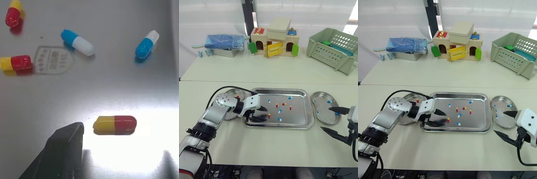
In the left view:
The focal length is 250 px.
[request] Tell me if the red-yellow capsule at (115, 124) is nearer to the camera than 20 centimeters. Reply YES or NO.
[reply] YES
